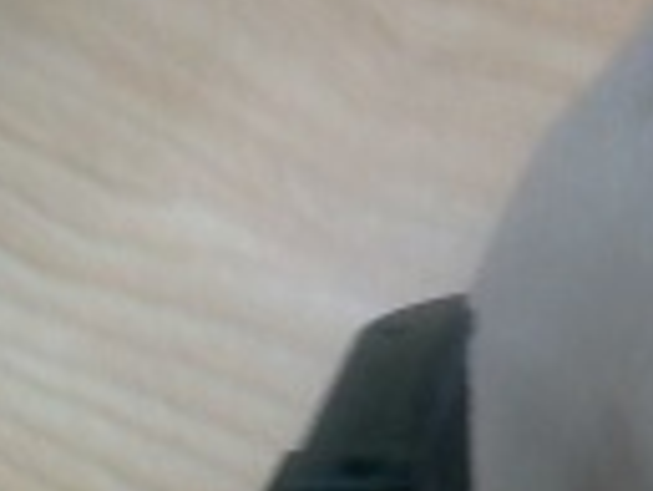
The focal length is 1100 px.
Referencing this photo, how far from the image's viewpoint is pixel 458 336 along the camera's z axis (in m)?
0.098

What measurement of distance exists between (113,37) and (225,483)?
10.2 cm

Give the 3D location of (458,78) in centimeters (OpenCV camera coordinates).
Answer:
(2.4, -3.0, 20.2)

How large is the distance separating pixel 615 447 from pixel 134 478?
71 mm

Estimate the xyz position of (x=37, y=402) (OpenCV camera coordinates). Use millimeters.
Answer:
(-43, 25, 180)

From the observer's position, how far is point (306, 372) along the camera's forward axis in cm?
17.2

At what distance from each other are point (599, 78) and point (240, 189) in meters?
0.065

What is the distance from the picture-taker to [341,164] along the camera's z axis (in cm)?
19.6

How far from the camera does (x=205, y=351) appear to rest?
0.586 feet

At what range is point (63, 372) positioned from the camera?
0.183m

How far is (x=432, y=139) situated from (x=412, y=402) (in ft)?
0.377

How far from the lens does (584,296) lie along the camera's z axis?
0.161 meters

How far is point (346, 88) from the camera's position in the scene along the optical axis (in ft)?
0.679

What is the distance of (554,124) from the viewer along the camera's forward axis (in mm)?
188

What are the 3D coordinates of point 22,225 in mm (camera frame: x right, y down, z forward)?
(-50, -3, 204)

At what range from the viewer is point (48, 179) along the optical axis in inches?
8.24
